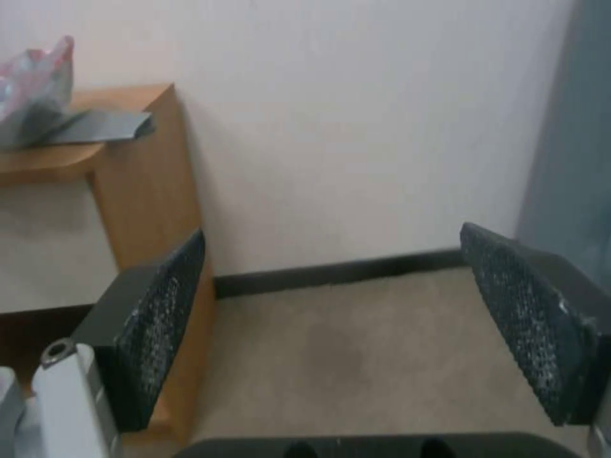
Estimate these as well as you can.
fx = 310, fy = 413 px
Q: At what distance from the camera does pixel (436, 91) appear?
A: 28.3 in.
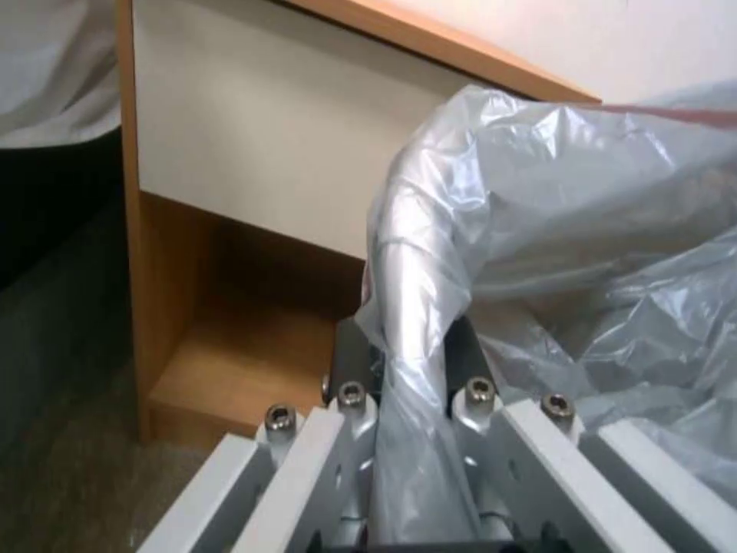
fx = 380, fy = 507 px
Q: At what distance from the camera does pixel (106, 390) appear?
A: 20.2 in.
